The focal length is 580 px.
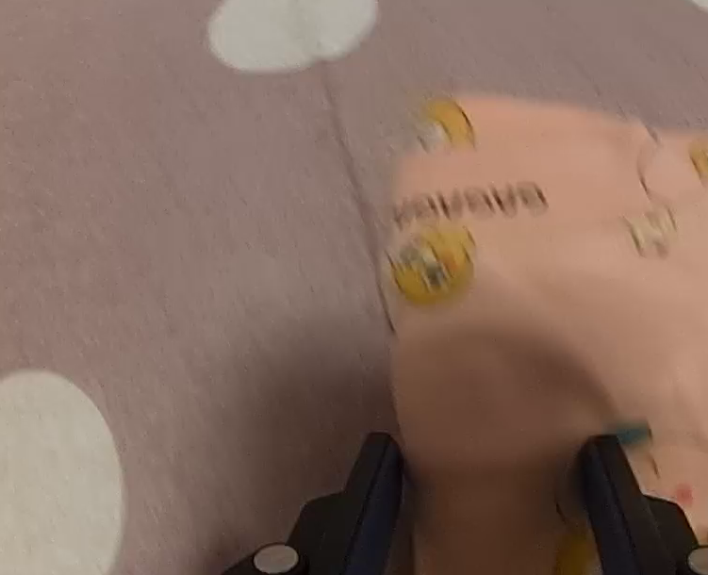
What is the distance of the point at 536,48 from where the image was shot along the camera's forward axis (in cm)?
19.4

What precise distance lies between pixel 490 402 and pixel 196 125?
0.135 m

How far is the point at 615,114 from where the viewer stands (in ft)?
0.584

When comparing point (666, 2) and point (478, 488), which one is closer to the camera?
point (478, 488)

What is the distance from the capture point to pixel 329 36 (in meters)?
0.200

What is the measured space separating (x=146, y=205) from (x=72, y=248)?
0.028m

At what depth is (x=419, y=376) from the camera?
0.387 feet

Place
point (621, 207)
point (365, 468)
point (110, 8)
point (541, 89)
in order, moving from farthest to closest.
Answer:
point (110, 8) → point (541, 89) → point (621, 207) → point (365, 468)

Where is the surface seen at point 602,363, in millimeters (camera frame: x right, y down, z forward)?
(51, 16, 111)

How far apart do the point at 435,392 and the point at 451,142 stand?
0.197 ft

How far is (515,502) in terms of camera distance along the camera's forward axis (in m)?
0.104

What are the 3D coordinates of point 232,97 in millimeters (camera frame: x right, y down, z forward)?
(-44, -65, 191)

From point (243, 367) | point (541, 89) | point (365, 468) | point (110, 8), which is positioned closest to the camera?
point (365, 468)

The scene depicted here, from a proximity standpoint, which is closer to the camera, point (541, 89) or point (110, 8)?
point (541, 89)

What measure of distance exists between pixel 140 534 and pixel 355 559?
0.238ft

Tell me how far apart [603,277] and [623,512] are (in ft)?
0.181

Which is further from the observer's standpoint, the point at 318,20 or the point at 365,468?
the point at 318,20

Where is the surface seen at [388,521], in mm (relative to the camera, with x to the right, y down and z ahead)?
(5, 43, 101)

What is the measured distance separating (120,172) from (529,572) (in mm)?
167

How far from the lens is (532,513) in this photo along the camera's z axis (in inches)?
4.04

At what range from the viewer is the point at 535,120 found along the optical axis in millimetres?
135

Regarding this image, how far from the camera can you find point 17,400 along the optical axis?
146 millimetres

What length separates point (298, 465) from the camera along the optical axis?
134 millimetres
